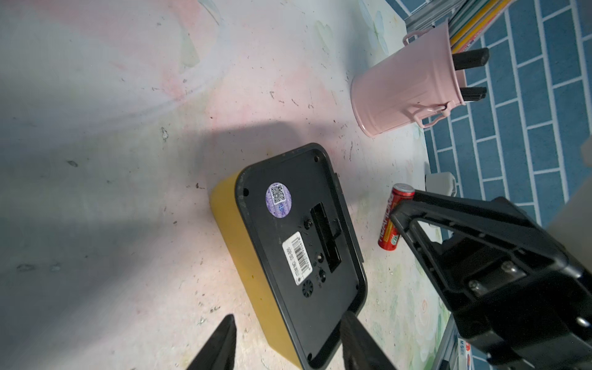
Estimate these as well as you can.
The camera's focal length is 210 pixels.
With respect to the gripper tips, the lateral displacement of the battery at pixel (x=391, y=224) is 7 cm to the right.
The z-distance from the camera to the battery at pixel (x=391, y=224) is 14 cm.
